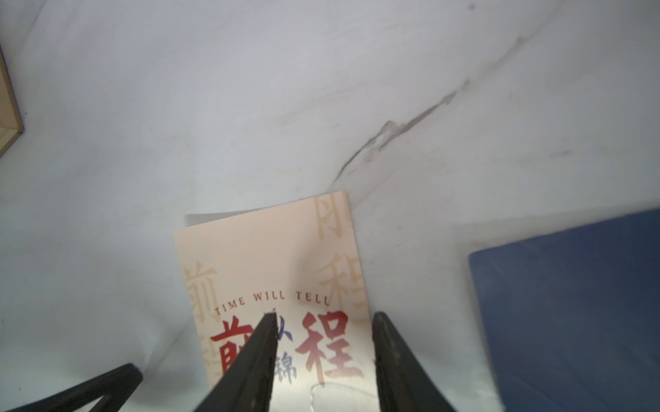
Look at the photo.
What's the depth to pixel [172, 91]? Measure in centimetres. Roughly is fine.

13 centimetres

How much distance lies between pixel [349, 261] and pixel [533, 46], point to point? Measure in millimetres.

100 millimetres

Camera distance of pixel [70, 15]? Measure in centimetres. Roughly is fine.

15 centimetres

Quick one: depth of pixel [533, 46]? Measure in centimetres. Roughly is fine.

8 centimetres

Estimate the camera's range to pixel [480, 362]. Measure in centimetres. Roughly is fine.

9 centimetres

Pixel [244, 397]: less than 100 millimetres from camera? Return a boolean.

true

